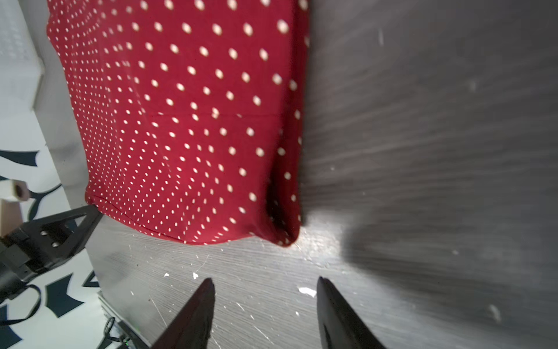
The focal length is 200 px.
The camera is separated from the red skirt seen at (186, 121) by 0.118 m.
Of the surface at (177, 168) and the surface at (486, 315), the more remote from the camera is the surface at (177, 168).
The camera is separated from the surface at (189, 151) by 0.127 m.
For the surface at (413, 173) versus the surface at (188, 285), the deeper object is the surface at (188, 285).
From the viewpoint of this photo, the surface at (364, 240) is 0.095 m away.
The distance from the camera to the surface at (164, 21) is 0.099 m.
